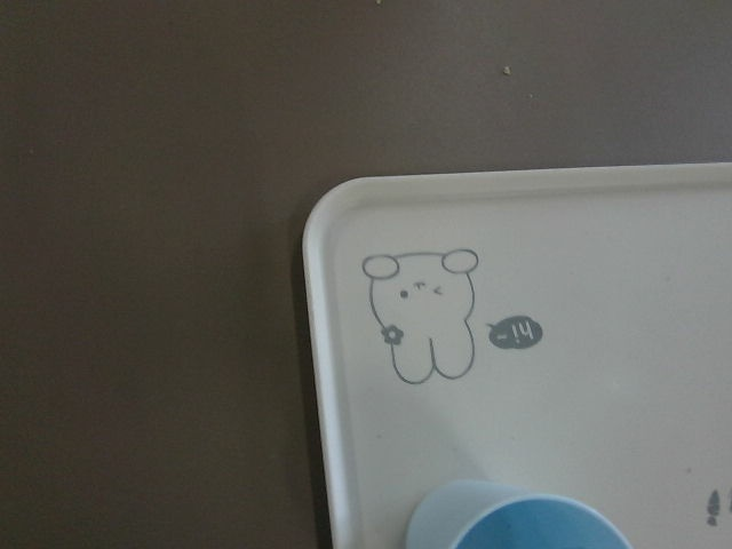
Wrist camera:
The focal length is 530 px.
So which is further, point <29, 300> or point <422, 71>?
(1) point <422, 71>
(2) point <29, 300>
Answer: 1
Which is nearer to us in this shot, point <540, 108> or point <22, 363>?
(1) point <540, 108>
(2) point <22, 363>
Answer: 2
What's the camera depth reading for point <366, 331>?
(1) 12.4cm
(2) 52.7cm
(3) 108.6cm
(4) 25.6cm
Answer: 4
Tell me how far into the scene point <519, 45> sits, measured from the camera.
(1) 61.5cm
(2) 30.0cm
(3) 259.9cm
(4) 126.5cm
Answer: 2
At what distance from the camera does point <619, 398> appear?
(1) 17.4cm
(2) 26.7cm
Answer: 2
